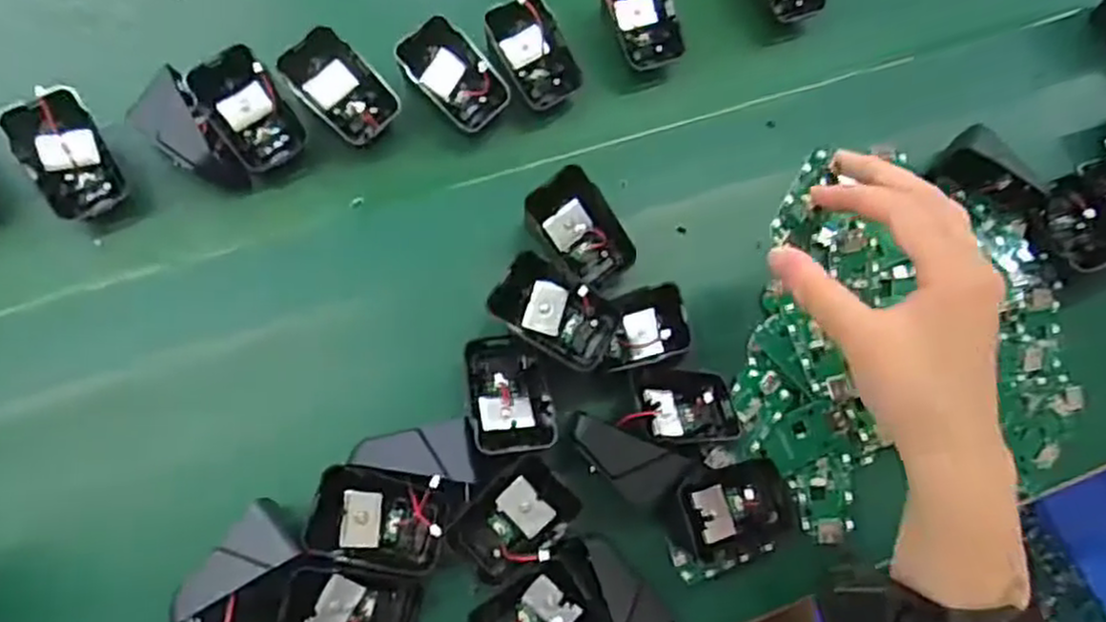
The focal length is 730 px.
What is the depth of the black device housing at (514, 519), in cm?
38.0
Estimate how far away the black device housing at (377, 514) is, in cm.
37.2
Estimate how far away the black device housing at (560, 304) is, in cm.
40.5
